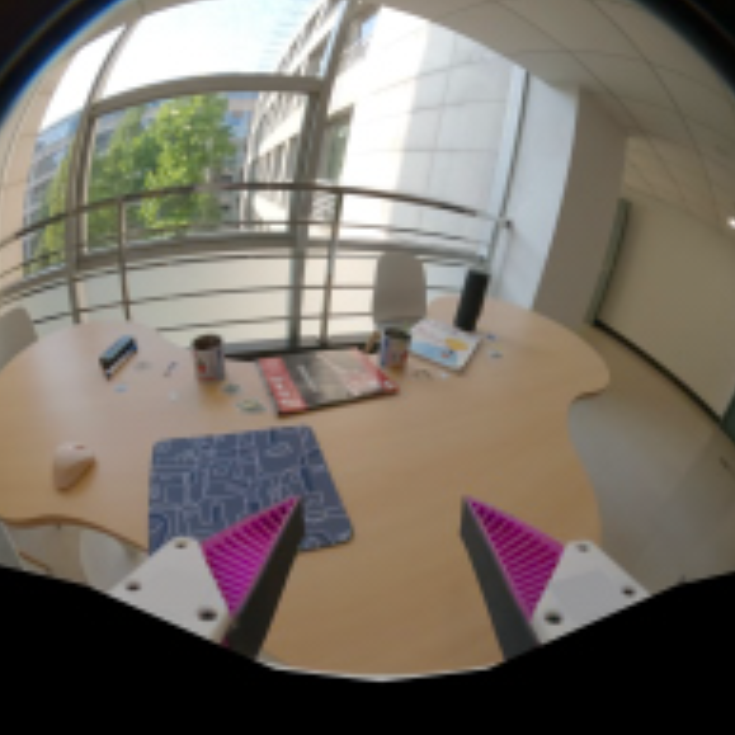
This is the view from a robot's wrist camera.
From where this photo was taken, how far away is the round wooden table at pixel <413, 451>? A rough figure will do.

2 feet.

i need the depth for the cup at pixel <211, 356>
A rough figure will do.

2 feet.

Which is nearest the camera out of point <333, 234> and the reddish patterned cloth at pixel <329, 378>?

The reddish patterned cloth at pixel <329, 378>.

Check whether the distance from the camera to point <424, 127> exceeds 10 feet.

No.

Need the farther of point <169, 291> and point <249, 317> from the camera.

Point <249, 317>.

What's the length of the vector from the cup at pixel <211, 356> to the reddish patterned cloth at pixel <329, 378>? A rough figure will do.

1 foot.

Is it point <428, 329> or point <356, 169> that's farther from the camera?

Point <356, 169>.

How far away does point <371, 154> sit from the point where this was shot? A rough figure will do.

6 feet.

